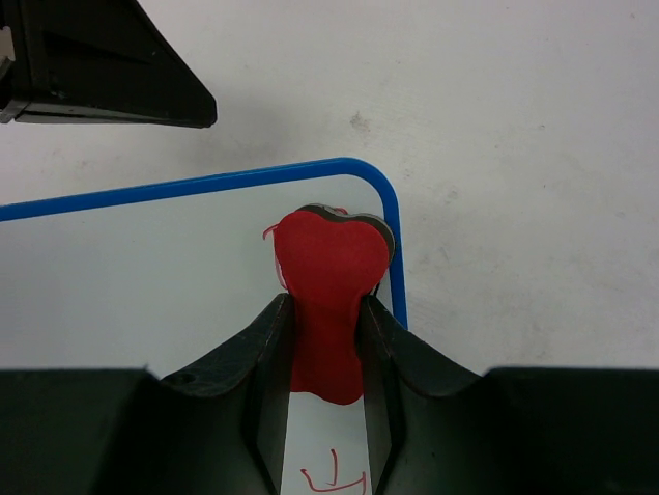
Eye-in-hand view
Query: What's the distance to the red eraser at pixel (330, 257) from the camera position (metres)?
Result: 0.130m.
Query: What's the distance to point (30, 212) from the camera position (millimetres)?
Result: Point (30, 212) sits about 158mm away.
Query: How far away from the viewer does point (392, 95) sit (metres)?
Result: It's roughly 0.330m from the lens.
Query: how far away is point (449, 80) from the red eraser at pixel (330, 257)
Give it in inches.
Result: About 10.3in, straight-line.
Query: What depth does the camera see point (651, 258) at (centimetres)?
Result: That's 28.1cm.
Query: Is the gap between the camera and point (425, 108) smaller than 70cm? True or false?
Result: True.
